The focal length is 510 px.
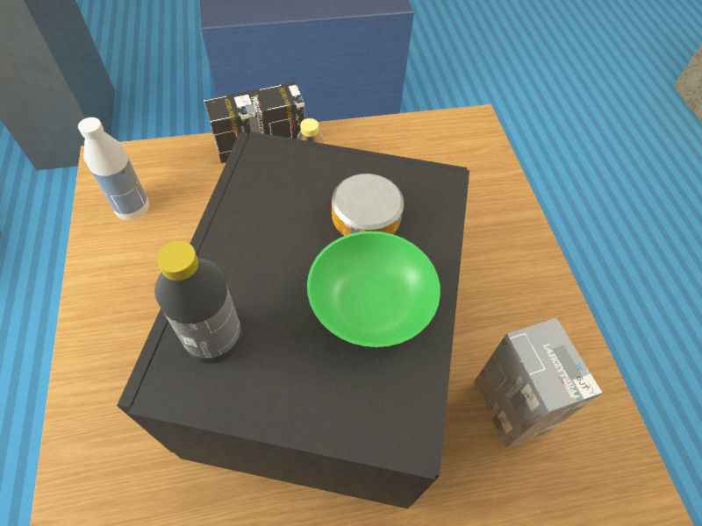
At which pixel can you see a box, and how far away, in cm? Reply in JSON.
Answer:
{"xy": [534, 382], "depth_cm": 56.5}

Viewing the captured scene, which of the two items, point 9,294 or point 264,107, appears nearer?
point 264,107

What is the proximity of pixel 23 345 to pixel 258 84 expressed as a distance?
118.5 cm

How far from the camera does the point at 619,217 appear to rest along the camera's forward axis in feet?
6.640

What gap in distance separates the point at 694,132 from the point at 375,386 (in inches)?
96.23

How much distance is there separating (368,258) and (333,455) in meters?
0.216

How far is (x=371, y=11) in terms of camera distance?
5.650 feet

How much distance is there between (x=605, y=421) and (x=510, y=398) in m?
0.182

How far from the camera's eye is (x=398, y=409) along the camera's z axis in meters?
0.505

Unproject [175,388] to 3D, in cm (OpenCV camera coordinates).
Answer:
(-17.5, 12.5, 50.9)

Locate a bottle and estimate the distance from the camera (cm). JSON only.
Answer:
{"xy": [196, 303], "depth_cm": 43.1}

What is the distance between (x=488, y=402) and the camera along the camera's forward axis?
27.69 inches

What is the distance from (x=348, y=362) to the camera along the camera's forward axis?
530 mm

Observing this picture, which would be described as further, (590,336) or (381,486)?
(590,336)

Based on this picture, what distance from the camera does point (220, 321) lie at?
468 mm

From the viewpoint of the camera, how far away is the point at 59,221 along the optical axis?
76.02 inches

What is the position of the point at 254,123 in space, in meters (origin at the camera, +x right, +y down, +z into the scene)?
(-0.167, -0.244, 0.894)

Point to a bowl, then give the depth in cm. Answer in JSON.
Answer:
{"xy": [373, 288], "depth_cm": 57.3}

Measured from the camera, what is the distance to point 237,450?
1.776ft

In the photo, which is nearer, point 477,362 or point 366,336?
point 366,336
